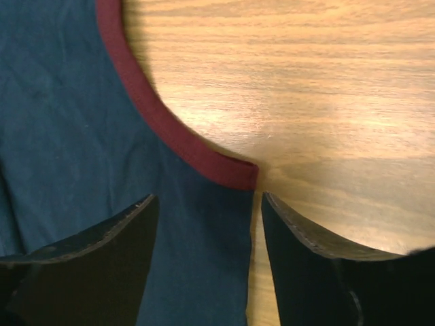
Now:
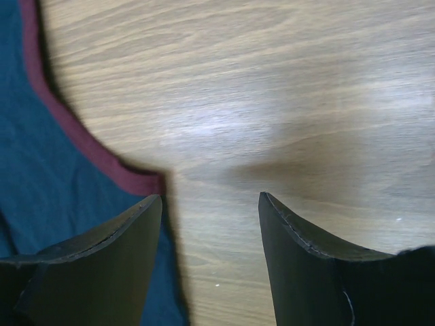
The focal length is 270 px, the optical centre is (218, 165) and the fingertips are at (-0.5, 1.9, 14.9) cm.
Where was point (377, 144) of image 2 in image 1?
out of view
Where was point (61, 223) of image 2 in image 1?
[94, 204]
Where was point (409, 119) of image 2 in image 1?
out of view
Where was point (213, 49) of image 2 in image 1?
[363, 31]
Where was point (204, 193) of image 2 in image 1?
[305, 195]
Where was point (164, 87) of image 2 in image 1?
[283, 64]
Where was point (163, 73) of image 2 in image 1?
[286, 46]
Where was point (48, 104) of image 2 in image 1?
[113, 57]
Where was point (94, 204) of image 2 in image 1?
[152, 189]
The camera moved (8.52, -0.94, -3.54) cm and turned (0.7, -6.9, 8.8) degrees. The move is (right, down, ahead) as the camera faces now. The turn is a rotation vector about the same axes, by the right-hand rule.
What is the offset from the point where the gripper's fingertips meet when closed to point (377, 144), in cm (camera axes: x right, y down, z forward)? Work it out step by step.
Match in image 1: out of view, so can't triangulate
Estimated depth ≈ 14.4 cm
Right of the camera = (x − centre x) × depth ÷ focal length = (377 − 218) × 14.4 ÷ 270 = 8.5 cm
Down from the camera = (y − centre y) × depth ÷ focal length = (144 − 165) × 14.4 ÷ 270 = -1.1 cm
From the fingertips = (right, down, depth) − fingertips = (8.5, -1.1, 14.4) − (-0.5, 1.9, 14.9) = (9.0, -3.0, -0.5) cm
Between the fingers? no
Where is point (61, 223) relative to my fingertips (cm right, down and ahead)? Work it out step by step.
Match in image 1: (94, 204)
Lens distortion: small
Corrected for the turn = (94, 204) rotated by (-0.7, 6.9, -8.8) degrees = (138, 221)
Parallax in x = 138 − 61 = 77 px
Pixels from centre = 138 − 218 = -80 px
Depth = (focal length × move right − pixels from centre × move ahead) ÷ parallax = (270 × 8.52 − (-80) × (-3.54)) ÷ 77 = (2300.4 − 283.2) ÷ 77 = 2017.2 ÷ 77 = 26.2 cm
Right of the camera ≈ -15.5 cm
Down from the camera ≈ 5.7 cm
From the fingertips = (right, down, depth) − fingertips = (-15.5, 5.7, 26.2) − (-0.5, 1.9, 14.9) = (-15.0, 3.8, 11.3) cm
Between the fingers? no
